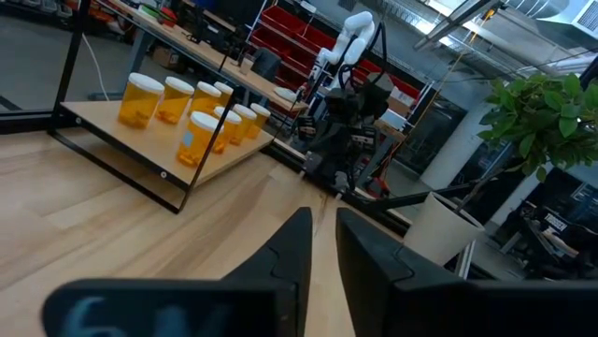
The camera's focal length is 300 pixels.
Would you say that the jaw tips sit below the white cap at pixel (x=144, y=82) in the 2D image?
Yes.
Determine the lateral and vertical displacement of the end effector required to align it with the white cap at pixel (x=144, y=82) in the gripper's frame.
Left: 21.8 cm, up: 3.0 cm.
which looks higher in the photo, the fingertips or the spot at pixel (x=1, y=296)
The fingertips.
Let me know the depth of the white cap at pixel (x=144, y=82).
39.6 cm.
